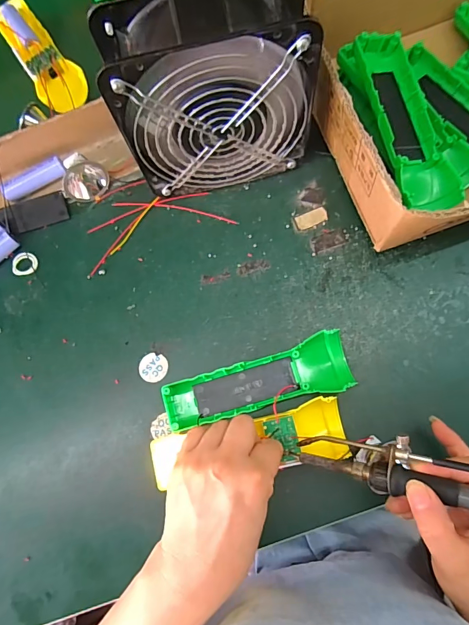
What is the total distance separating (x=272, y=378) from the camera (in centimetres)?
33.1

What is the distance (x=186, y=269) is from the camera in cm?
37.4

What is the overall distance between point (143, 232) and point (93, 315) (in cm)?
9.7

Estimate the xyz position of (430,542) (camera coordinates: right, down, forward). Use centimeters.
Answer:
(11.8, 13.9, 21.8)

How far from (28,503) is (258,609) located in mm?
231

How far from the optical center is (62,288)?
0.382 metres

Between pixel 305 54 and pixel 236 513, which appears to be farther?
pixel 305 54

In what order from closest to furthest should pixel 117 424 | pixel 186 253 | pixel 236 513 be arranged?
pixel 236 513
pixel 117 424
pixel 186 253

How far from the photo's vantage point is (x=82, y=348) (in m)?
0.367

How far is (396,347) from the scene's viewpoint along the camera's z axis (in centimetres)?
33.6

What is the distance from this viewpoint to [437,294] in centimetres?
34.3

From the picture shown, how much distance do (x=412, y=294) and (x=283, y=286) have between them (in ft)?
0.384

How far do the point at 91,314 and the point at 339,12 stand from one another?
0.355m

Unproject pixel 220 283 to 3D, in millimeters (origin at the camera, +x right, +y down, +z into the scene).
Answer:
(-13, -27, 367)

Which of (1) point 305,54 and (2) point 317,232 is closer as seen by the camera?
(1) point 305,54

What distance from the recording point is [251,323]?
0.354 m

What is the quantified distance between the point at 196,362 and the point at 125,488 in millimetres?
128

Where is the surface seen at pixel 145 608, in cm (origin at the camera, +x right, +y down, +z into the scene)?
(-5.4, 17.9, 21.7)

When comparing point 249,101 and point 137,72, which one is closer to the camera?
point 137,72

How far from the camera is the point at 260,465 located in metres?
0.230

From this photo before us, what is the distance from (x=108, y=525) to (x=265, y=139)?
0.358 metres

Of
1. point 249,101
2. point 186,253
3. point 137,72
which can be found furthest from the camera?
point 186,253

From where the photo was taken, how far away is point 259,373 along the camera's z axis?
332 mm
